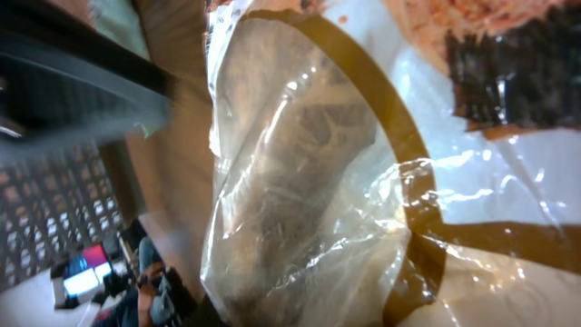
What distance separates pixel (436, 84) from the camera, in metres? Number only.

0.067

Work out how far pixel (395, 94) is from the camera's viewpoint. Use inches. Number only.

2.9

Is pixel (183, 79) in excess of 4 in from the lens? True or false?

true

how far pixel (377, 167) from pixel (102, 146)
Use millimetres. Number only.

529

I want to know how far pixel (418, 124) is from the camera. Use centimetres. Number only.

7.3

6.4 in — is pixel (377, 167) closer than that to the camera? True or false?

true

